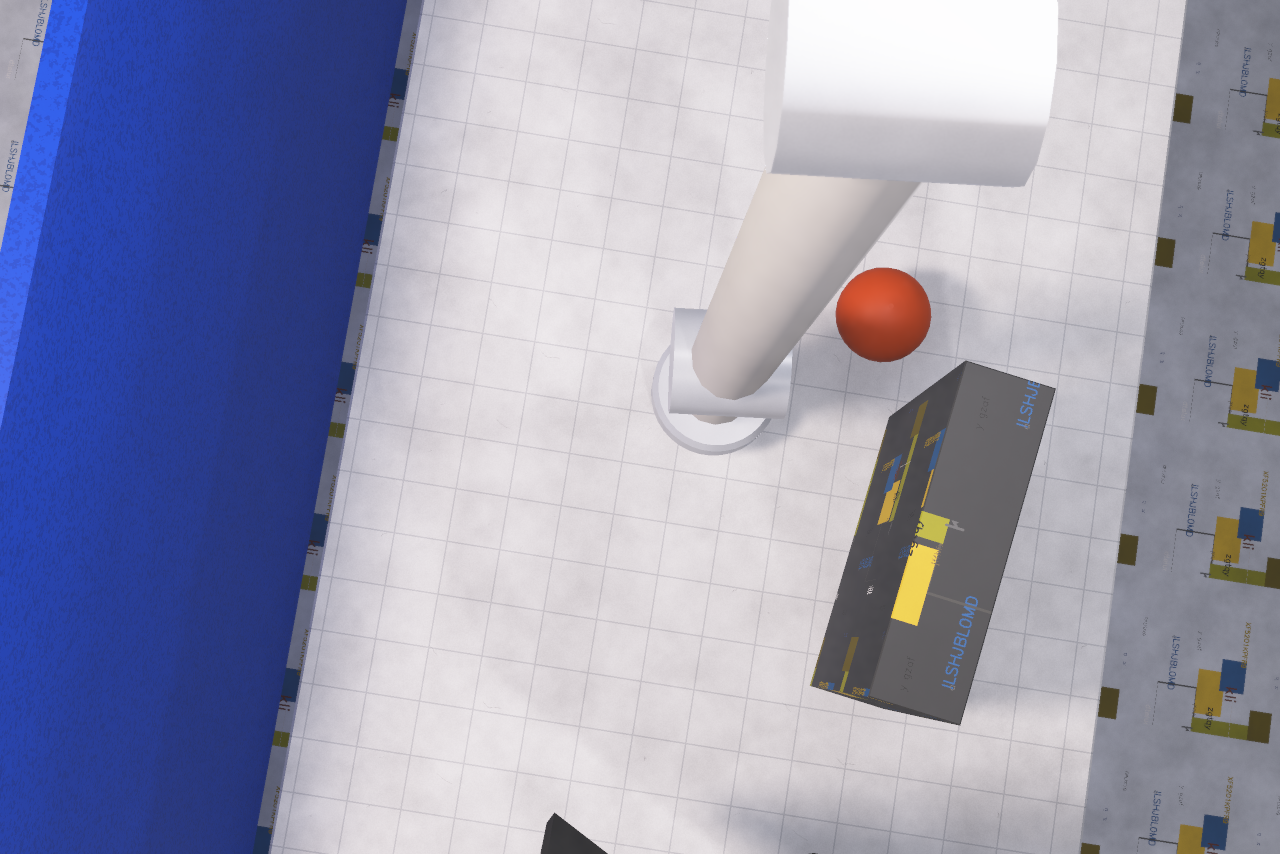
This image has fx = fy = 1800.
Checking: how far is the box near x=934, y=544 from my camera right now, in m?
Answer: 1.02 m
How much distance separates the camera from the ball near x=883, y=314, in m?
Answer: 1.24 m
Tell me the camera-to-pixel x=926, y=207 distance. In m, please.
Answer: 1.31 m
